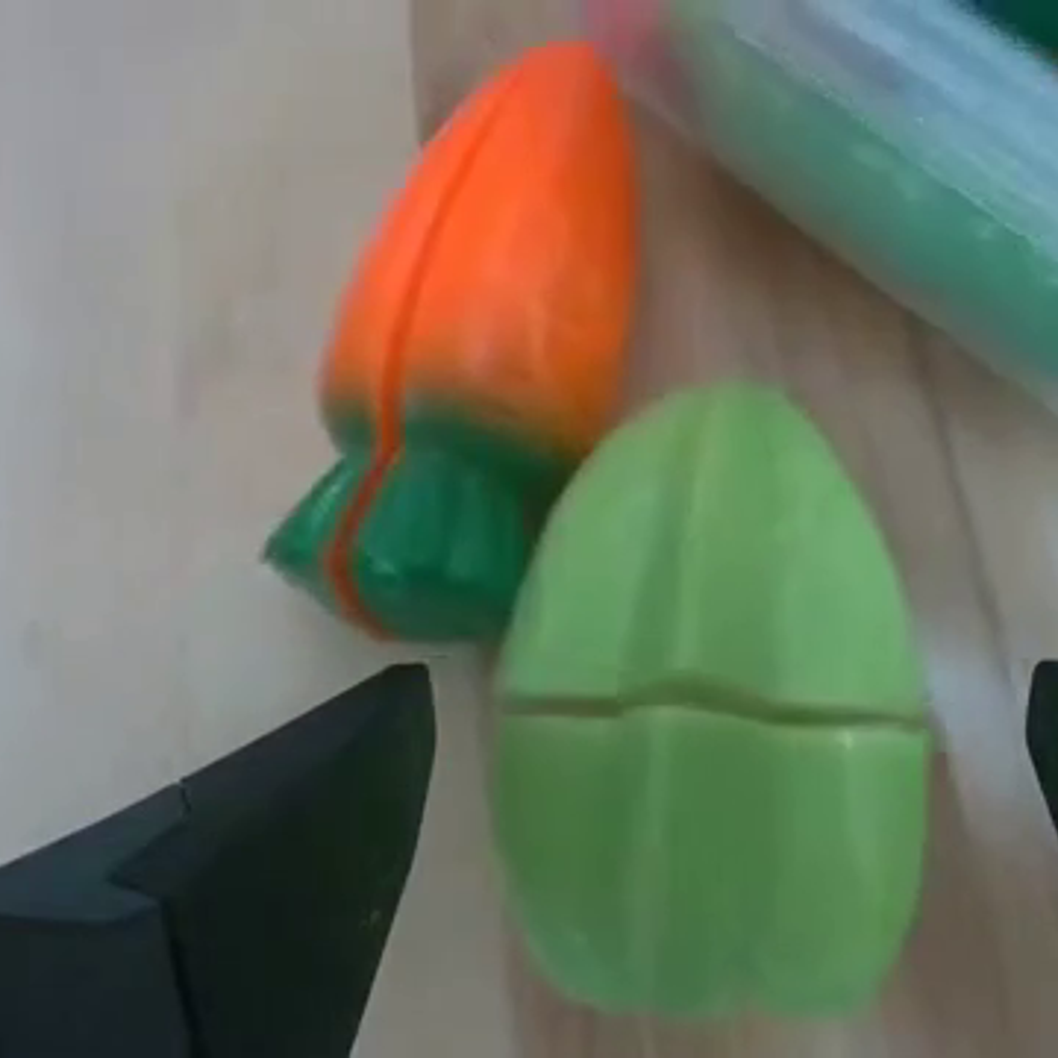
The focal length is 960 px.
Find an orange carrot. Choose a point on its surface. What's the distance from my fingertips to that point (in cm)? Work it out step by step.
Where the fingertips would meet: pixel (738, 698), depth ≈ 10.9 cm
Orange carrot: pixel (495, 280), depth ≈ 11.9 cm
Ahead = object depth − fingertip depth = 11.9 − 10.9 = 1.0 cm
Right of the fingertips ≈ -2.9 cm
Down from the fingertips ≈ -5.0 cm
Distance = √(ahead² + right² + down²) = √(1.0² + (-2.9)² + (-5.0)²) = 5.9 cm
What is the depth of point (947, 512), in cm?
14.6
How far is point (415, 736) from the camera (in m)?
0.099
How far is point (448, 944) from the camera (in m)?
0.132
